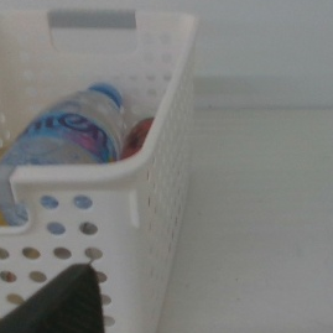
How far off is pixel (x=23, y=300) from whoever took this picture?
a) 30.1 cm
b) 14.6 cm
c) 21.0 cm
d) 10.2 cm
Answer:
a
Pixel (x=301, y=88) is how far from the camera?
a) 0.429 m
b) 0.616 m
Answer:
b
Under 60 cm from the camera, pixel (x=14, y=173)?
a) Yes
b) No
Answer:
a
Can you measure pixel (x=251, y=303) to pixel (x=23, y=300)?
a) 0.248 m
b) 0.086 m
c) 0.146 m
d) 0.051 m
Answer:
c
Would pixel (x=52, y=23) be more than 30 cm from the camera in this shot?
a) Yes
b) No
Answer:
a
